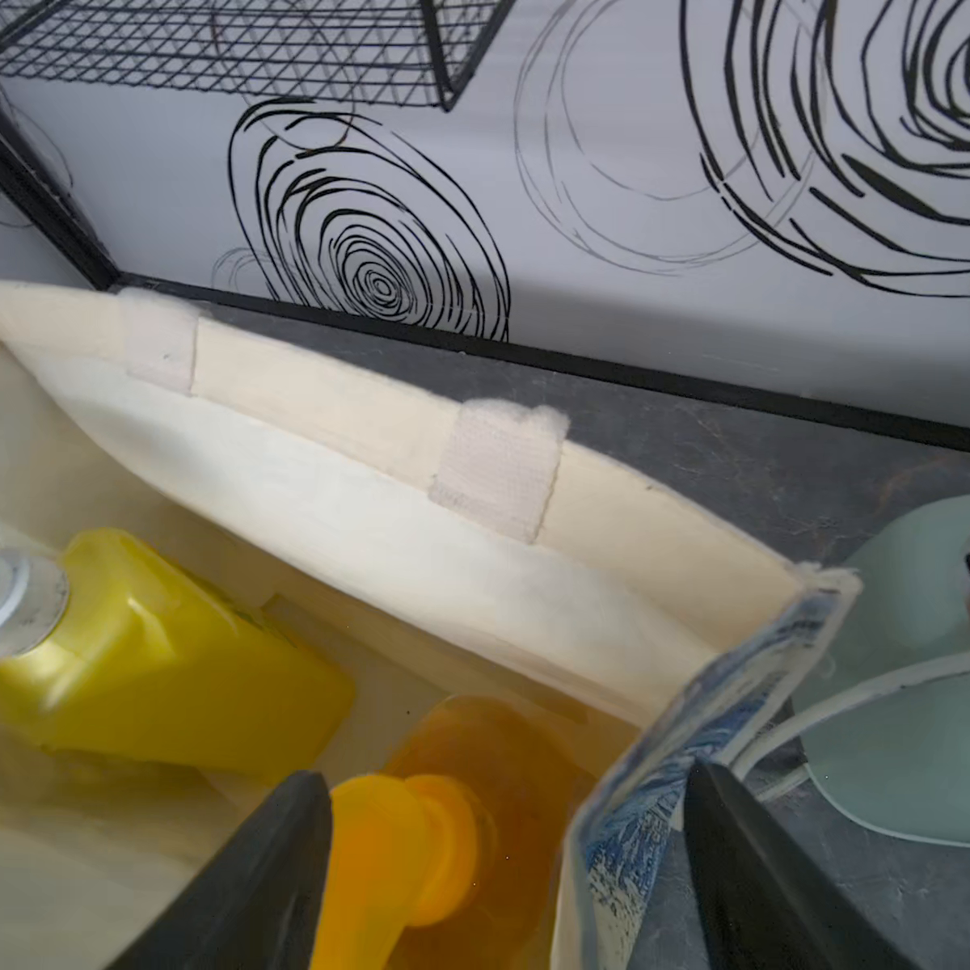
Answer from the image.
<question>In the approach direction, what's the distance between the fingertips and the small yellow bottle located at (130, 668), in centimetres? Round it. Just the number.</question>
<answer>10</answer>
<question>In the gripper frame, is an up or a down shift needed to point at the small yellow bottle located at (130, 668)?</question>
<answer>down</answer>
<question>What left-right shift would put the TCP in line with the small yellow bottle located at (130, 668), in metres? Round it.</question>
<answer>left 0.15</answer>
